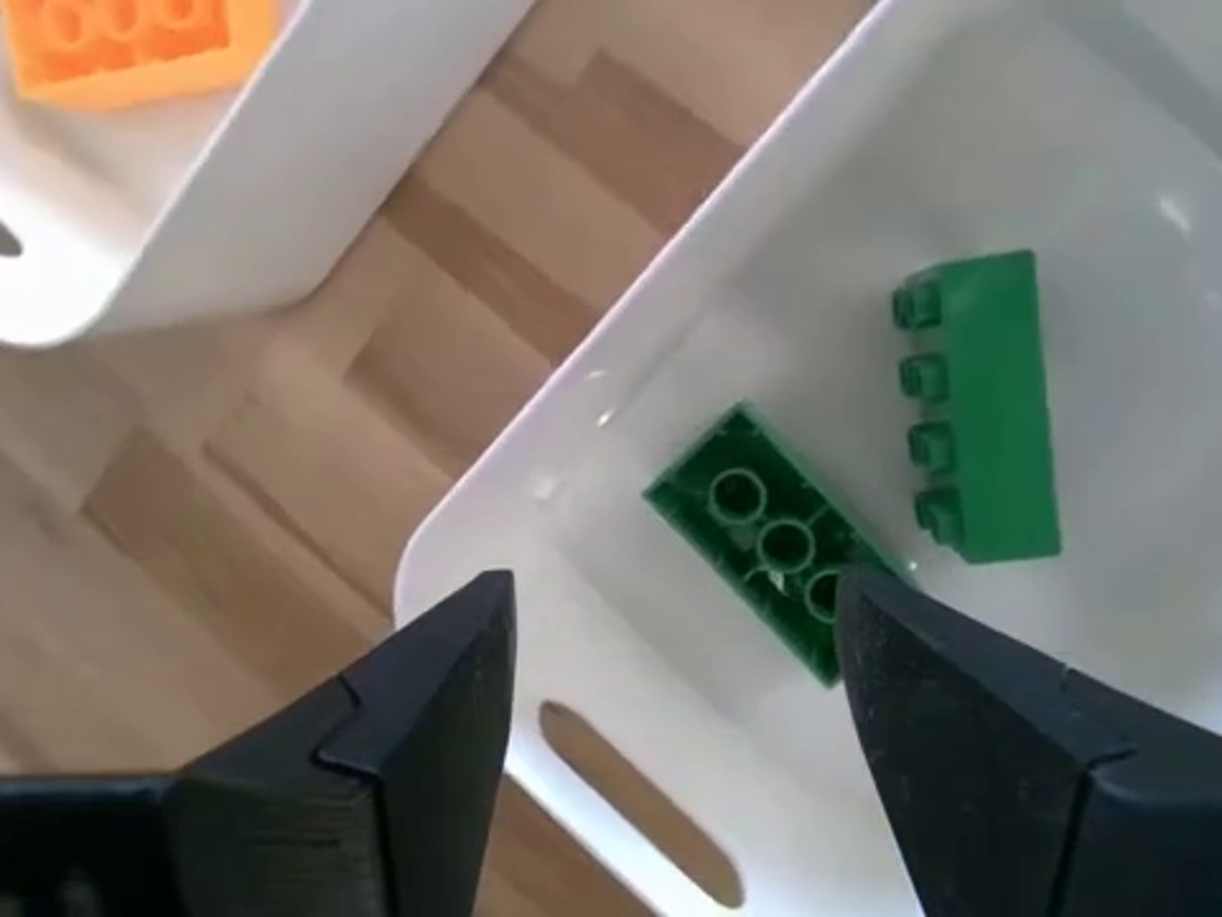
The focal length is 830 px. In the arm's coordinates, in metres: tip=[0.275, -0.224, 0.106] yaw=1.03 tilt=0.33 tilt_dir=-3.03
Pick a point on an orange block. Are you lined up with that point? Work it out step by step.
Orange block: at (126, 42)
Spot straight below the gripper: (731, 497)
Error right in the image ~ -0.152 m
Error up in the image ~ 0.113 m
Image right, in the arm's axes = (cos(yaw), sin(yaw)) = (cos(1.03), sin(1.03)) = (0.515, 0.857)
Image up, in the arm's axes = (-sin(yaw), cos(yaw)) = (-0.857, 0.515)
Move = error right * image right + error up * image up = -0.152 * (0.515, 0.857) + 0.113 * (-0.857, 0.515) = (-0.175, -0.072) m
New position = tip + move = (0.275, -0.224) + (-0.175, -0.072) = (0.100, -0.296) m
Distance to move = sqrt((-0.175)**2 + (-0.072)**2) = 0.189 m
Lined up (within 0.02 m)? 0.189 >= 0.02, so no
